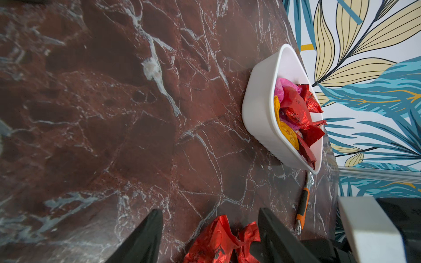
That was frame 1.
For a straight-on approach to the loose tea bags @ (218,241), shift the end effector 0.4 inches to the right and 3.4 inches down.
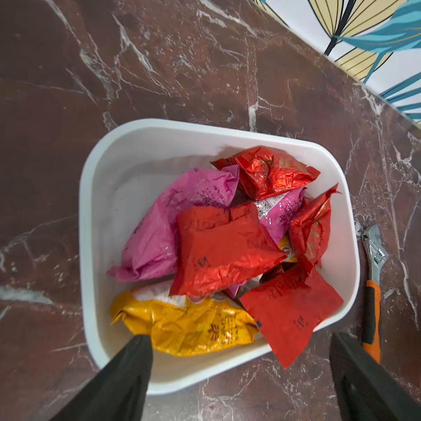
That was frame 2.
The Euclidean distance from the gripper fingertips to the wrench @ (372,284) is 12.6 inches.
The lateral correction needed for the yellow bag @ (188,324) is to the left.
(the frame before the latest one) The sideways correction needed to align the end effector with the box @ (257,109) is 2.8 inches to the right.
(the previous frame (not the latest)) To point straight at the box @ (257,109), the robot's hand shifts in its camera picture up.
